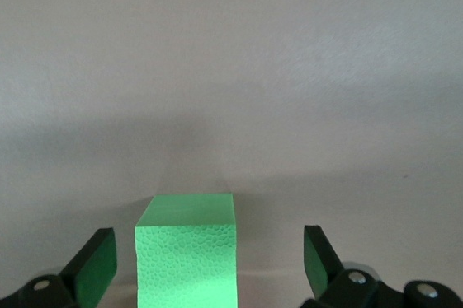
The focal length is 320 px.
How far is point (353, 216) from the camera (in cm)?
25.4
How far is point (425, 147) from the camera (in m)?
0.25
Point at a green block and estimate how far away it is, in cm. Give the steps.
Pixel: (186, 232)
Endpoints: (137, 255), (235, 252)
Span in pixels = sqrt((235 - 137)**2 + (255 - 252)**2) = 98 px
Actual span ~ 5.7 cm
Depth = focal length * actual span / span in pixels = 320 * 5.7 / 98 = 18.6 cm
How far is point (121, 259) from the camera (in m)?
0.25
